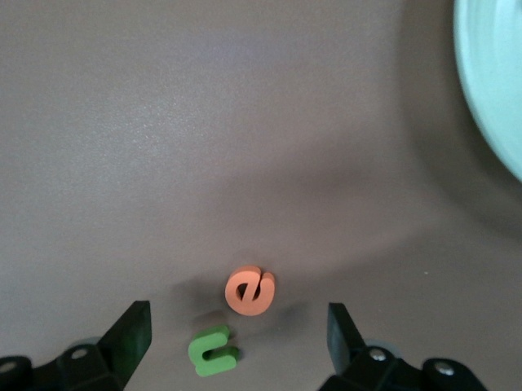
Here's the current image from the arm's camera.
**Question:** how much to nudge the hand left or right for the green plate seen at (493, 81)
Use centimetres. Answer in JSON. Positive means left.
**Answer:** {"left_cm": -11.5}

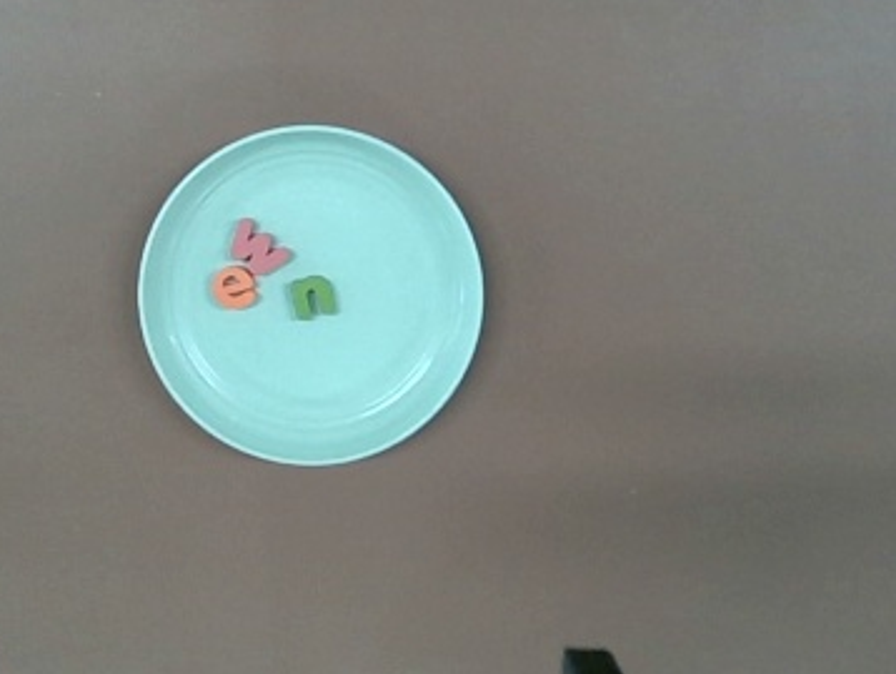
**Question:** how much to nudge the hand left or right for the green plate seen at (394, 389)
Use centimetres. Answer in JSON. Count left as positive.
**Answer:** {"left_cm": -4.2}

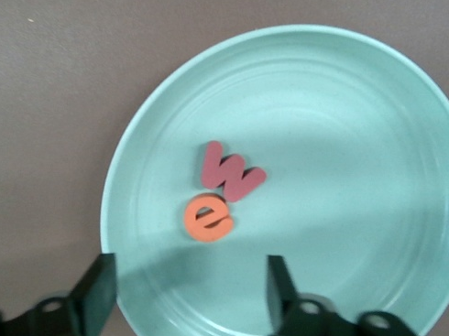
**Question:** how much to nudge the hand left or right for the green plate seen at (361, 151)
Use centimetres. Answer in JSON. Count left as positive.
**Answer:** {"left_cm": -9.3}

